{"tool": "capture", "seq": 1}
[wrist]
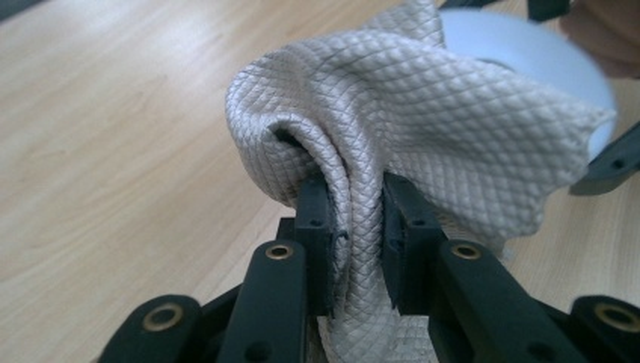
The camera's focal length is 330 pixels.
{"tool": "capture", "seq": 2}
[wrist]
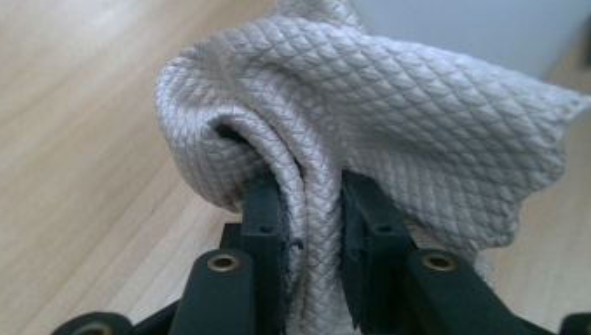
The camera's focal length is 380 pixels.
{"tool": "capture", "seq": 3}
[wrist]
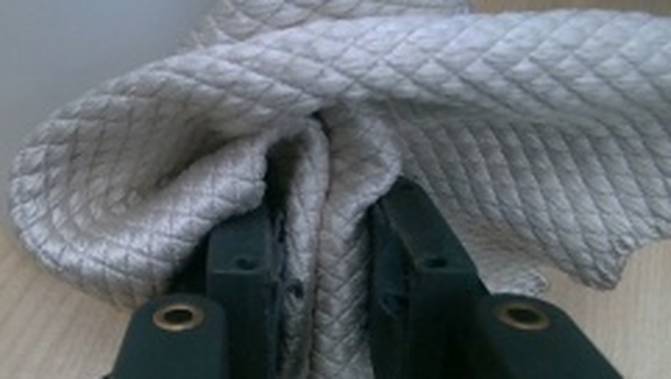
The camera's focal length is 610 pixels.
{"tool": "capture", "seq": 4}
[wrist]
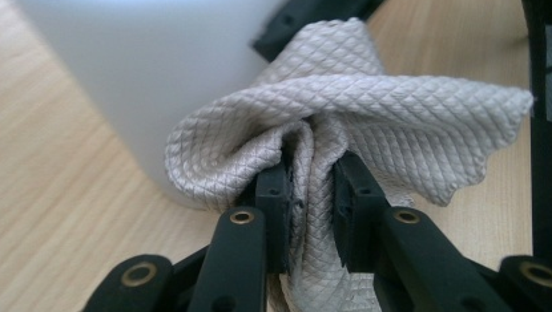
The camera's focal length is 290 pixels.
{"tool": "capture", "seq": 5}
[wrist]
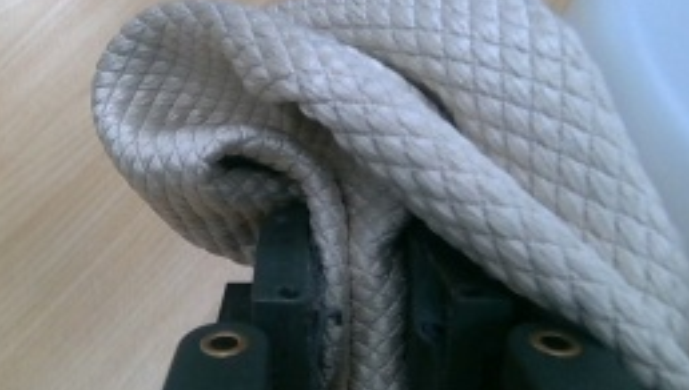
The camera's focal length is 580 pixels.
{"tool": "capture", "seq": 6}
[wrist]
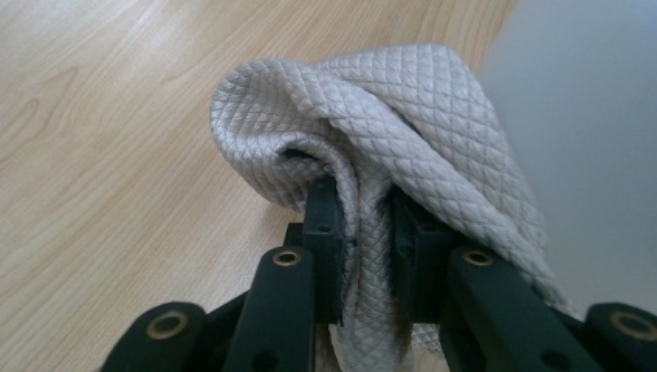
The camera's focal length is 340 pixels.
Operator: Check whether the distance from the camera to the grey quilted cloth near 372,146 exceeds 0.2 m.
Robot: no
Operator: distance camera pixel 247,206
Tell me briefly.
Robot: Somewhere near 0.152 m.
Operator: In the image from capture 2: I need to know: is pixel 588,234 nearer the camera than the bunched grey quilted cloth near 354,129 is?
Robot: no
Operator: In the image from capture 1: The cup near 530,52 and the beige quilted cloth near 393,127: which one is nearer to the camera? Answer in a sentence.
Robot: The beige quilted cloth is nearer the lens.
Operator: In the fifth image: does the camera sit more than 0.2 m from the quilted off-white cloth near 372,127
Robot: no
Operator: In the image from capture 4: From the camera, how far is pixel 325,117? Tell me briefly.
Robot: Roughly 0.096 m from the viewpoint.
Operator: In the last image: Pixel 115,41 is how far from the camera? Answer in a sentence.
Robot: It's about 0.190 m away.
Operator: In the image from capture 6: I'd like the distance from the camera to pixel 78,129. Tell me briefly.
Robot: Roughly 0.166 m.
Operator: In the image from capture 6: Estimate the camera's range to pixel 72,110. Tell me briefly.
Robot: Looks like 0.170 m.
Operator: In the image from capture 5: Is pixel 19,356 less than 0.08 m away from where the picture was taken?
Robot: no
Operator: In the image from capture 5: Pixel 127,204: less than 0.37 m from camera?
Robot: yes
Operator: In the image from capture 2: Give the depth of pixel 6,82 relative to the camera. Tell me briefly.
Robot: Maybe 0.194 m.
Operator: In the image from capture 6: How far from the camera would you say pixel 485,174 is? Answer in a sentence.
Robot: That's 0.079 m.
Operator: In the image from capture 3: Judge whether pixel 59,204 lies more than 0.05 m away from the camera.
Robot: yes
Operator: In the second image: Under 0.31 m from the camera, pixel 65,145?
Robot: yes
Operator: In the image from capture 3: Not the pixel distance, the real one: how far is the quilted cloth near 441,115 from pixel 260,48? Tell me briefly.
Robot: Around 0.031 m.
